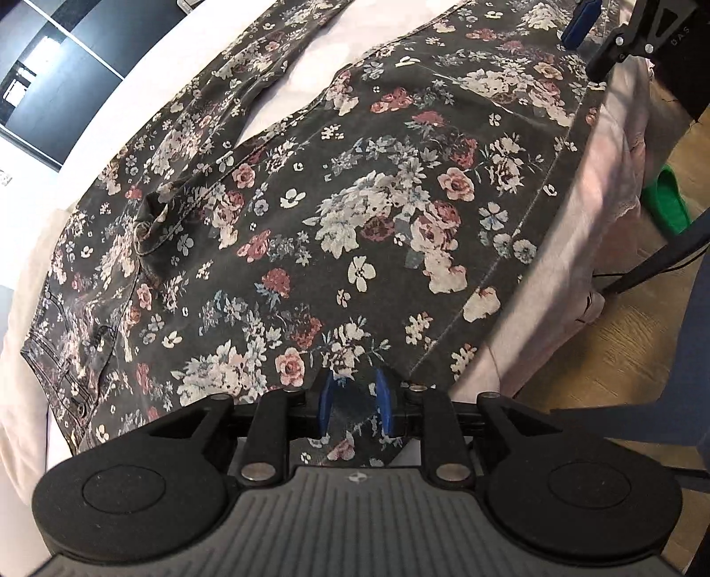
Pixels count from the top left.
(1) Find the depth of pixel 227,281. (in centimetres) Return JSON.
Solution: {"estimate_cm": 21.2}
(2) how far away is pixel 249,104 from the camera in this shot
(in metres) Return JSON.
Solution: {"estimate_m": 0.283}
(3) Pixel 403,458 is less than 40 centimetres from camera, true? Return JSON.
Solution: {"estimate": true}
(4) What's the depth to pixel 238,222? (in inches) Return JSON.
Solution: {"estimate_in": 8.8}
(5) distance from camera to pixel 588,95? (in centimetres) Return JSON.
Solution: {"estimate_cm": 15.2}
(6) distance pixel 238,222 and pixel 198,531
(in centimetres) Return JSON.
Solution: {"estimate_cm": 21.4}
